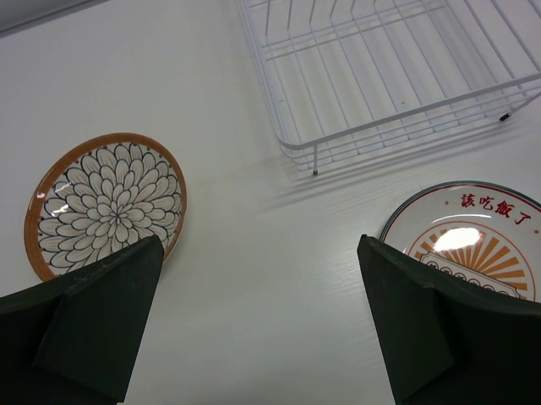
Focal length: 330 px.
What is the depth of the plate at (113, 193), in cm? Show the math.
Actual size: about 20.0 cm
Opposite edges: (26, 217), (185, 187)
Apparent size = sqrt((185 - 26)^2 + (217 - 187)^2) = 162 px
Distance from the camera = focal length * actual size / apparent size = 330 * 20.0 / 162 = 40.7 cm
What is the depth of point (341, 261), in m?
0.360
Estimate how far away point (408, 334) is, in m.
0.097
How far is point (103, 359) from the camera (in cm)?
9.9
